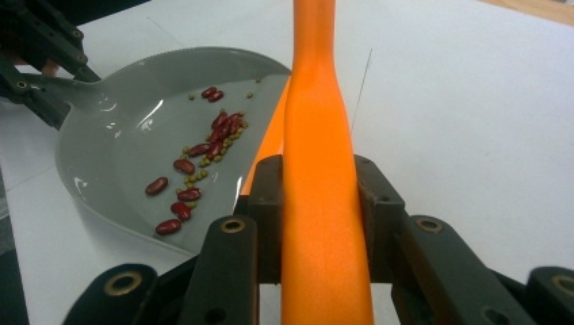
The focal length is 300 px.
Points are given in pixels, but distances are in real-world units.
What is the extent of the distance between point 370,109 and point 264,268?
0.199 meters

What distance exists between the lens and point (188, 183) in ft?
0.705

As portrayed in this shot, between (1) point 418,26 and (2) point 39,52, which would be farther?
(1) point 418,26

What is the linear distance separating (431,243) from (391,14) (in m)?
0.353

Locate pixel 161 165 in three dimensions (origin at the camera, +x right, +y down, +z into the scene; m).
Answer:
(-0.097, 0.003, 0.229)

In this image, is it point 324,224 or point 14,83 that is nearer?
point 324,224

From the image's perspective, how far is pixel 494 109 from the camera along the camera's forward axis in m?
0.236

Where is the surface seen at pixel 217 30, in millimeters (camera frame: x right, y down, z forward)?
(-84, -159, 355)

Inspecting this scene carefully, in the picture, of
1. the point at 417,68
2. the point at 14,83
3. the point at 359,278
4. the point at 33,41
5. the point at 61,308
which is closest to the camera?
the point at 359,278

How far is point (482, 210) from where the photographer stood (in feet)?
0.597

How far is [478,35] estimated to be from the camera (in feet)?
0.992

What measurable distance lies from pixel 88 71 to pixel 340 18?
0.881ft

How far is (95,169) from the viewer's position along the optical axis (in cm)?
21.9

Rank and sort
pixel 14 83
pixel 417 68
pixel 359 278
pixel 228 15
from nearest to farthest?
pixel 359 278
pixel 14 83
pixel 417 68
pixel 228 15

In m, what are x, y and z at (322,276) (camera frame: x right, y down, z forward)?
(0.009, 0.028, 0.072)

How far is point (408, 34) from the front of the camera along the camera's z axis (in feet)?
1.033

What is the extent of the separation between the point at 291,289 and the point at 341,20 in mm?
340

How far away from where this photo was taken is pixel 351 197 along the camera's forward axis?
0.277ft

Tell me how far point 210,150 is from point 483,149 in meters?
0.203

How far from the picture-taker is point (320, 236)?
0.255 ft

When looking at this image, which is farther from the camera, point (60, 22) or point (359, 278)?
point (60, 22)

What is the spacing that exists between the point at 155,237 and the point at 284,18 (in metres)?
0.295

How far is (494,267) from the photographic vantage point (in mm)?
161
